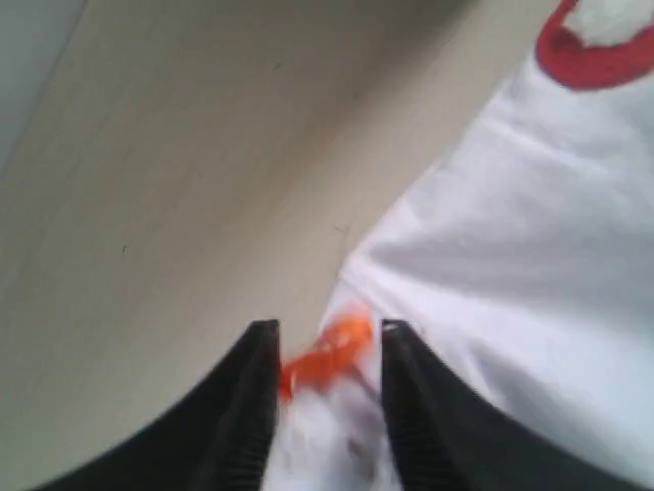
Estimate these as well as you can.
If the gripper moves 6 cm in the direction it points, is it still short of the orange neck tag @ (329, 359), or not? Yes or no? yes
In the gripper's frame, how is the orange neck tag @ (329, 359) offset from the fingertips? right 0.1 cm / down 8.5 cm / forward 11.8 cm
